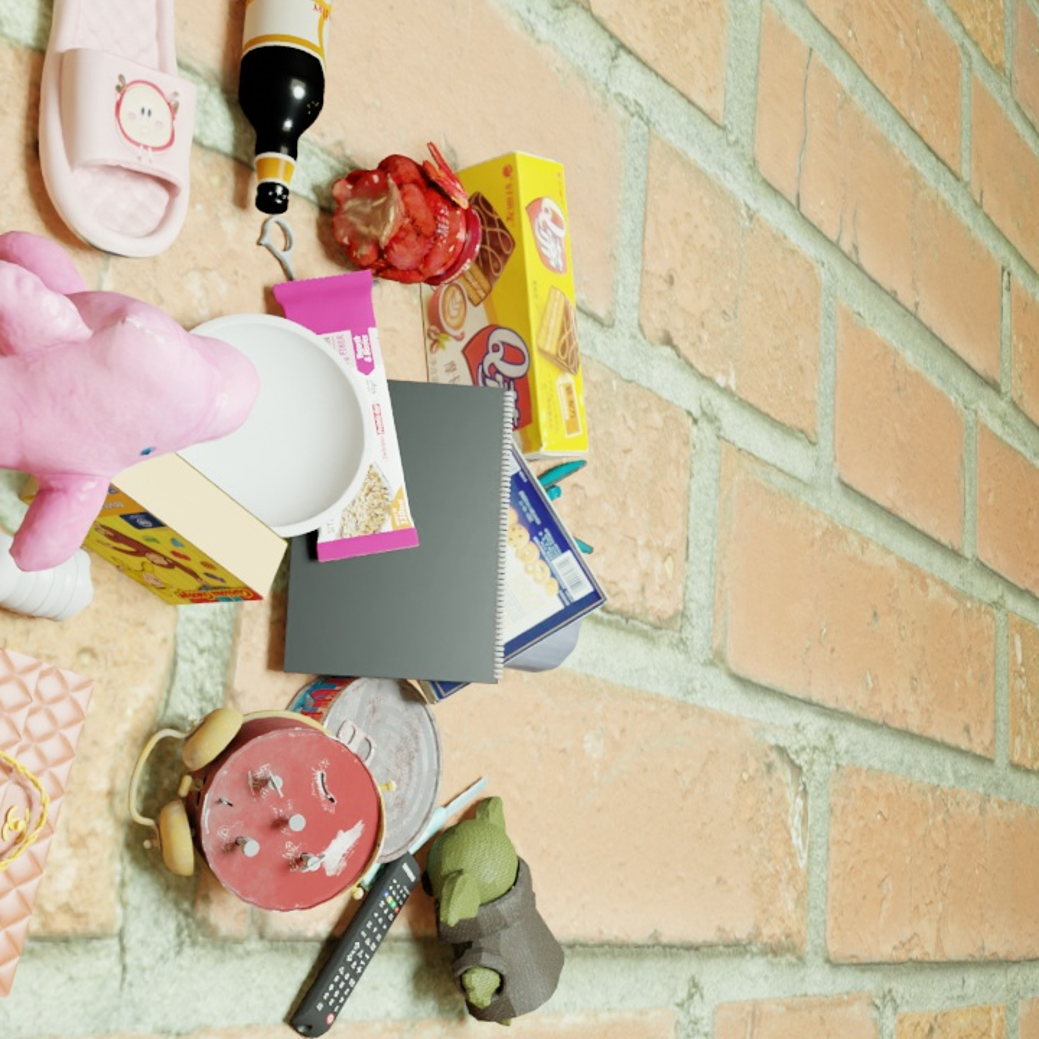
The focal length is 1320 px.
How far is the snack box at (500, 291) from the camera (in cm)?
103.3
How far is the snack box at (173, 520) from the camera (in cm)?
78.3
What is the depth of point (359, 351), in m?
0.896
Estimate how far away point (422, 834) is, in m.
0.990
